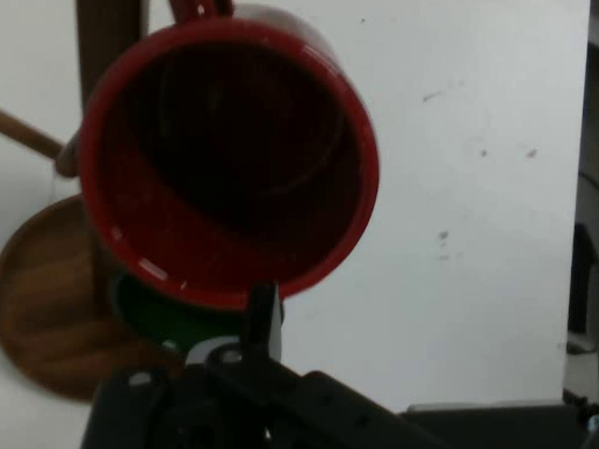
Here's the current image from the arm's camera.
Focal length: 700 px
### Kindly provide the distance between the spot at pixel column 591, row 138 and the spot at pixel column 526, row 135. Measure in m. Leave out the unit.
0.893

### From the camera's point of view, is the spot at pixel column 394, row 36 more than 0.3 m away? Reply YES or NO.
YES

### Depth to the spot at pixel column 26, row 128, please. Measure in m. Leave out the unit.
0.332

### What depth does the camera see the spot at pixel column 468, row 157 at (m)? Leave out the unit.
0.588

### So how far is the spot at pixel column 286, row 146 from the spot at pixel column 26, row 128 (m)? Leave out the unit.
0.123

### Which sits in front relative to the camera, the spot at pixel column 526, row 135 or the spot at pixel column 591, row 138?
spot at pixel column 526, row 135

